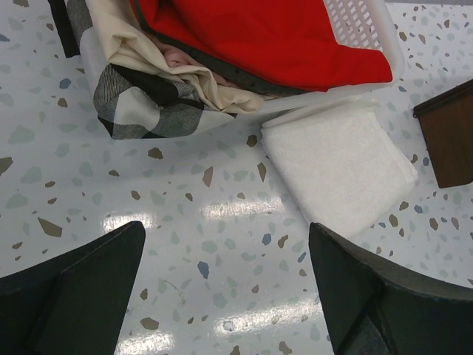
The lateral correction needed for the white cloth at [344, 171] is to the right.
